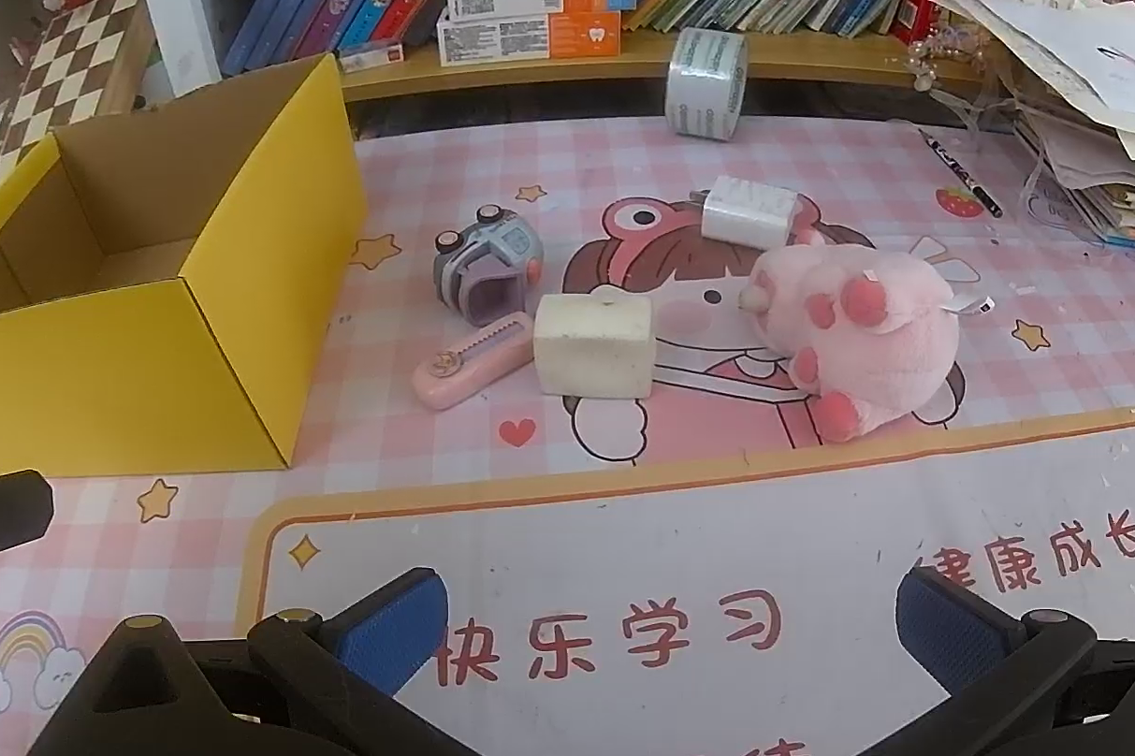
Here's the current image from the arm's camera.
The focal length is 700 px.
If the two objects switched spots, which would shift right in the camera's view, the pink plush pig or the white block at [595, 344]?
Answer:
the white block
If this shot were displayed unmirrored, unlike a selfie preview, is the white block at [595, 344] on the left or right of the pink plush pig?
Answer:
left
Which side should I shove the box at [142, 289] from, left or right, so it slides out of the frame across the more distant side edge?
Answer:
left
